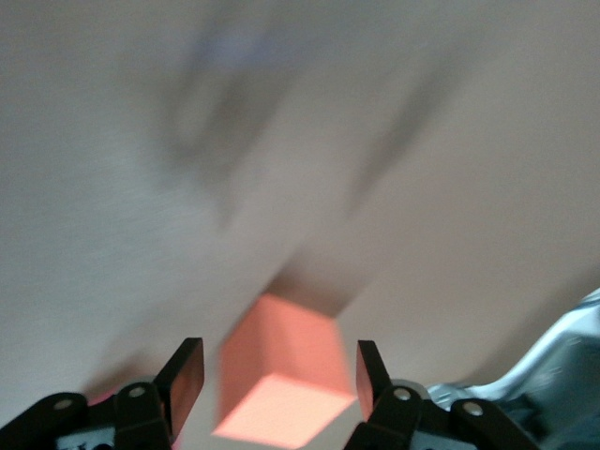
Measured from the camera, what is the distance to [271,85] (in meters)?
0.171

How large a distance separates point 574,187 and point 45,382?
379 millimetres

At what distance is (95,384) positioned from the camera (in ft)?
0.852

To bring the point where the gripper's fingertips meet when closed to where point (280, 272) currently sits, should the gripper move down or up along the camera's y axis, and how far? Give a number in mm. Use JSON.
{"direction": "up", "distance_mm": 35}

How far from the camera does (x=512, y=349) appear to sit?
0.314 meters

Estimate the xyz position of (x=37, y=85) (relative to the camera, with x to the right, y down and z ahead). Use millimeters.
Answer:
(-115, -62, 156)

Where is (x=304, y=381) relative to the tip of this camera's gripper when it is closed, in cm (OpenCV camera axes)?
(1.1, 2.2, 3.5)

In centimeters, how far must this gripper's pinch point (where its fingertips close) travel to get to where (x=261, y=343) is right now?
4.8

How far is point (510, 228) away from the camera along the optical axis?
0.241m

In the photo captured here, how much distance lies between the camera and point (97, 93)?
16.1 centimetres

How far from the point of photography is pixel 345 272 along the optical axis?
0.239 metres

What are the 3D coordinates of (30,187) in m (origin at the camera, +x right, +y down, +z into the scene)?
(-0.135, -0.020, 0.179)

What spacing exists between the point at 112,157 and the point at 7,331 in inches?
5.54

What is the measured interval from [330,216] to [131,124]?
0.376 ft

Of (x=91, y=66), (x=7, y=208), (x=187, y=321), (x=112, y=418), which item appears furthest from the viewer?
(x=187, y=321)

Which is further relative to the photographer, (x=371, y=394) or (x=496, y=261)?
(x=496, y=261)

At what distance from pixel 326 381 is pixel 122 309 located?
13.4cm

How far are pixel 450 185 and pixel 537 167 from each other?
5.6 cm

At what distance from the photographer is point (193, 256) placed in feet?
0.705

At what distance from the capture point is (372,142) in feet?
0.638

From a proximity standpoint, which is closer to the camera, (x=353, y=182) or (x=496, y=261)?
(x=353, y=182)

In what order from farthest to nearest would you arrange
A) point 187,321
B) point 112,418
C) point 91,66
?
point 187,321
point 91,66
point 112,418

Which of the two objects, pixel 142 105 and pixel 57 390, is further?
pixel 57 390

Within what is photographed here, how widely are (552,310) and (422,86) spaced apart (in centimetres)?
23.0

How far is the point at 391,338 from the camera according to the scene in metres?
0.282

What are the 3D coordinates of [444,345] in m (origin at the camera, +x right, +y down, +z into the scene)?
(0.116, 0.096, 0.296)

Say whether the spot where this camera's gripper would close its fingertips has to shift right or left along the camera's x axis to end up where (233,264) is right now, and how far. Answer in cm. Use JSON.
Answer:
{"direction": "left", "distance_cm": 3.2}
